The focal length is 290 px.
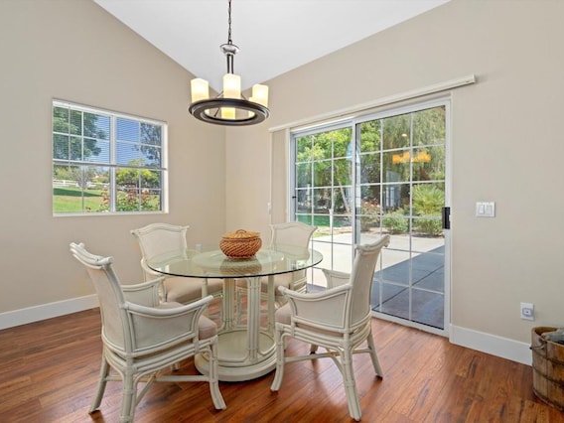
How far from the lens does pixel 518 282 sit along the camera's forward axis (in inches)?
87.9

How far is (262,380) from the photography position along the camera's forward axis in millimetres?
1996

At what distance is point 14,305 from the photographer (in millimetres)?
2897

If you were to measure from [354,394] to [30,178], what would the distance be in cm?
350

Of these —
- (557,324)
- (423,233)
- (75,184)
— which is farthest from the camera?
(75,184)

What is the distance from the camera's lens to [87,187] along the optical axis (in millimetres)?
3424

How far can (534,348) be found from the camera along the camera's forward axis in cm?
184

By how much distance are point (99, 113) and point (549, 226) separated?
4.47 metres

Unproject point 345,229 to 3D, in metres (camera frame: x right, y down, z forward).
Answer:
(0.74, 0.22, 3.43)

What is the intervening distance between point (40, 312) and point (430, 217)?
4.02 meters

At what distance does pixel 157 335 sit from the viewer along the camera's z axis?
1514 millimetres

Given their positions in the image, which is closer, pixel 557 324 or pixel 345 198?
pixel 557 324

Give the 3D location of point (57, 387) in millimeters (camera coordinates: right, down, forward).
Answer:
(-1487, 1166, 1937)

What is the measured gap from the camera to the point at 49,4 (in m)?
3.02

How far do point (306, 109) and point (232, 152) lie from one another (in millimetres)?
1501

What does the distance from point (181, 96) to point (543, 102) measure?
157 inches

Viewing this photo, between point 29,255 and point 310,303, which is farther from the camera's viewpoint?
point 29,255

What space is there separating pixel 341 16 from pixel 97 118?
2927mm

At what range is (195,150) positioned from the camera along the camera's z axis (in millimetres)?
4325

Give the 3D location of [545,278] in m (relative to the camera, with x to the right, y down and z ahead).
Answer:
(1.91, 0.49, 2.12)

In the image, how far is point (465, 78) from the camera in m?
2.38

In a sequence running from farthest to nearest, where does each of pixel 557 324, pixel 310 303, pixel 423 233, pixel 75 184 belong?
pixel 75 184 > pixel 423 233 > pixel 557 324 > pixel 310 303

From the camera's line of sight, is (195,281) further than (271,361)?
Yes
